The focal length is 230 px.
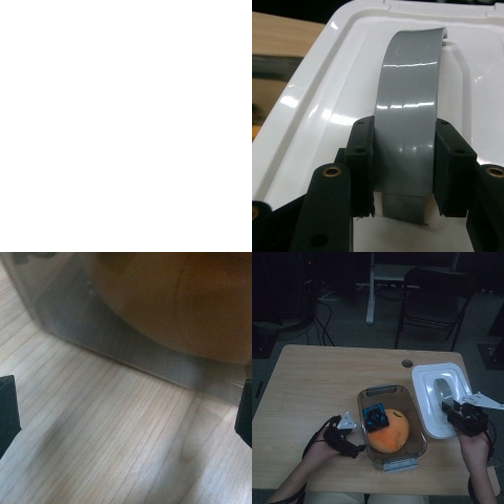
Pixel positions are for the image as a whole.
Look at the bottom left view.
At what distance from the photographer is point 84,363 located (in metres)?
0.132

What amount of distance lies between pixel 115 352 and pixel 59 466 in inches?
2.59

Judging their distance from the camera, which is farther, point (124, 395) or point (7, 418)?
point (124, 395)

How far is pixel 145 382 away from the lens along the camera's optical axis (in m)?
0.131

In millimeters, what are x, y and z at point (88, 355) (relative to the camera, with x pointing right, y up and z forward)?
(-22, 13, 134)

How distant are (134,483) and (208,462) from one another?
0.126 feet

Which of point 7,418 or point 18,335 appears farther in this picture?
point 18,335

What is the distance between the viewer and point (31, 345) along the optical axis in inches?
5.24

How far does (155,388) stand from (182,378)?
15mm

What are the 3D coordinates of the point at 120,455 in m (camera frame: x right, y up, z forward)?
(-0.003, -0.038, 0.111)

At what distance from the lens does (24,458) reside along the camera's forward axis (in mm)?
105

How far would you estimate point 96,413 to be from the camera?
11.9 cm

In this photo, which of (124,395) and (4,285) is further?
(4,285)

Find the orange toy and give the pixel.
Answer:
[208,299]

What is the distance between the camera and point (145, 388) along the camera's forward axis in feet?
0.424

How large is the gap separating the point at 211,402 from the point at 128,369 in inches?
1.94

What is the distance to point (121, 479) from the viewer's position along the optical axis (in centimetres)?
10.7

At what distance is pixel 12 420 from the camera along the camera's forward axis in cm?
8.2
